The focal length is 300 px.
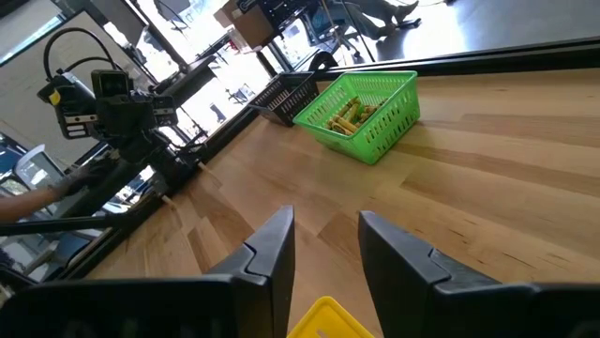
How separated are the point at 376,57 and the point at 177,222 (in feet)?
8.888

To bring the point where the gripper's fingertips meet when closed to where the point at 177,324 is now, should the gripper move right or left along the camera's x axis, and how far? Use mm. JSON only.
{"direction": "left", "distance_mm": 26}

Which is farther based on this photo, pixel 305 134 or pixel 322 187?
pixel 305 134

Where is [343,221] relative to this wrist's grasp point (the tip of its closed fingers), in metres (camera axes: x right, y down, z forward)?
(0.029, 0.036, 0.211)

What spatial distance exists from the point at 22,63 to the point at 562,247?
329.4 centimetres

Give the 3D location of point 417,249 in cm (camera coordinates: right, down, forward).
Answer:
(2.8, 2.0, 7.5)

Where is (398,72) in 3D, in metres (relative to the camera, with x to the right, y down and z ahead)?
(0.109, -0.113, 0.354)

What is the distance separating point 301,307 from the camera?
0.892ft

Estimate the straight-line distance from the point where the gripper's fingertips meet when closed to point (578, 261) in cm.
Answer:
17.4

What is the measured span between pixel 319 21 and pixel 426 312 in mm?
3417

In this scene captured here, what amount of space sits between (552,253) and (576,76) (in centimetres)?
18.9

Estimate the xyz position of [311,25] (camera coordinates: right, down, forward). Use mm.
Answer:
(61, -1529, 3220)

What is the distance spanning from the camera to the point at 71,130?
1.518 feet

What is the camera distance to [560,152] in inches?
9.29

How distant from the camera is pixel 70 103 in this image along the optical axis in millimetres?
477

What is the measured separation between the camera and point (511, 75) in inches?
13.03

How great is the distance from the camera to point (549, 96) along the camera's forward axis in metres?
0.280

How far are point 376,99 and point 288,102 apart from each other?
0.188m

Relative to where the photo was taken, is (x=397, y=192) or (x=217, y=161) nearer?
(x=397, y=192)

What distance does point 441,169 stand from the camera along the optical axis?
11.58 inches

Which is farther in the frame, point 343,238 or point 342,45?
point 342,45

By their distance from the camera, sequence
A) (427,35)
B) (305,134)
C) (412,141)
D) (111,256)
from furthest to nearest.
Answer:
(427,35)
(111,256)
(305,134)
(412,141)

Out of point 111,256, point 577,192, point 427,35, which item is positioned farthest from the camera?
point 427,35

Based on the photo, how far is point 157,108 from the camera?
0.564 metres

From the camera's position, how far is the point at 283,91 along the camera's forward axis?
0.701 meters

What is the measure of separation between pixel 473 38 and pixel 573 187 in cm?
233.1

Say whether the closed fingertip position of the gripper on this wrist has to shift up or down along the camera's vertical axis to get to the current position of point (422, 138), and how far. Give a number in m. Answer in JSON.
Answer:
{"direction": "up", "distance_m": 0.054}
